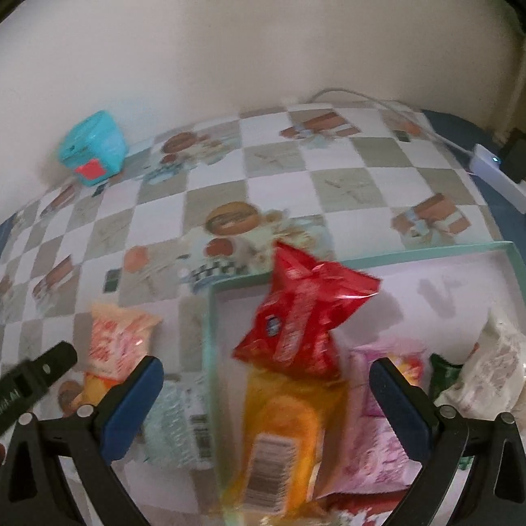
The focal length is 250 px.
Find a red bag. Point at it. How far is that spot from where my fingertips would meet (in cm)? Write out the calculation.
Where the fingertips would meet: at (266, 353), depth ≈ 12.9 cm
Red bag: at (312, 296), depth ≈ 13.1 cm
Forward = object depth - fingertip depth = 13.1 - 12.9 = 0.2 cm
Right of the fingertips ≈ 2.5 cm
Down from the fingertips ≈ -3.0 cm
Straight-line distance = sqrt(forward^2 + right^2 + down^2) = sqrt(0.2^2 + 2.5^2 + (-3.0)^2) = 3.9 cm
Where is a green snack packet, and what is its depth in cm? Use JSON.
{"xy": [445, 371], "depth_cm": 12.7}
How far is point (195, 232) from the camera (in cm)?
22.5
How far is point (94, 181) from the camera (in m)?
0.286
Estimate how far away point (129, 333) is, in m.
0.161
